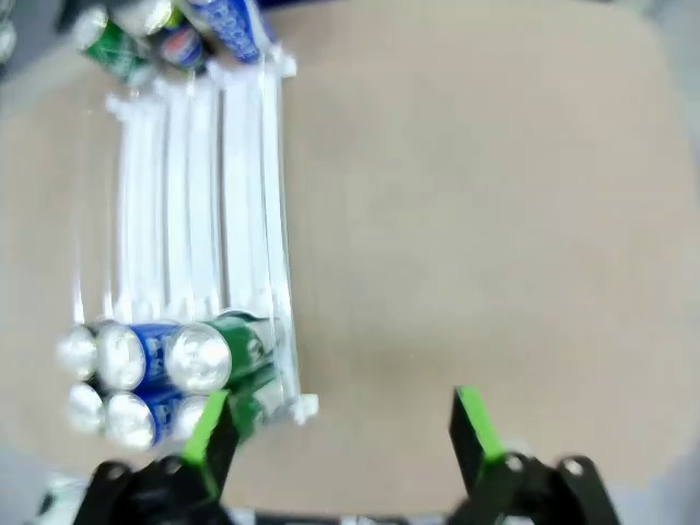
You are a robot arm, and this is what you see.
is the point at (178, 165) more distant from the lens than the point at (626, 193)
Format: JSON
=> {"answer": true}
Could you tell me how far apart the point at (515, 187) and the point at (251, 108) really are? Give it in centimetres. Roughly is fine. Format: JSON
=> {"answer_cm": 29}
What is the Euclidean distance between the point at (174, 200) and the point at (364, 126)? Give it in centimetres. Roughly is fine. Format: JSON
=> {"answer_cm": 23}
